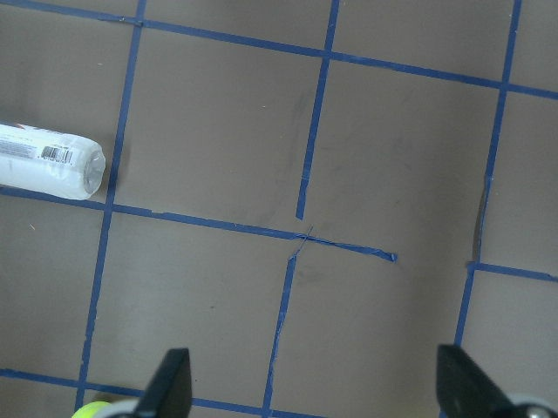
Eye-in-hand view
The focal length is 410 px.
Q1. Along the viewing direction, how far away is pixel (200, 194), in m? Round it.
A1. approximately 0.52m

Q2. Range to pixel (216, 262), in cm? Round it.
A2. approximately 52cm

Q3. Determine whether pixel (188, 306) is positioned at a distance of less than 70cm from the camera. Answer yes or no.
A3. yes

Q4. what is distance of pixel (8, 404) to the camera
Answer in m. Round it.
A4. approximately 0.52m

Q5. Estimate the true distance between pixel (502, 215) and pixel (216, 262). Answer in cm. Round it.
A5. approximately 38cm

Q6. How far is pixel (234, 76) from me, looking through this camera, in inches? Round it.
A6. approximately 20in

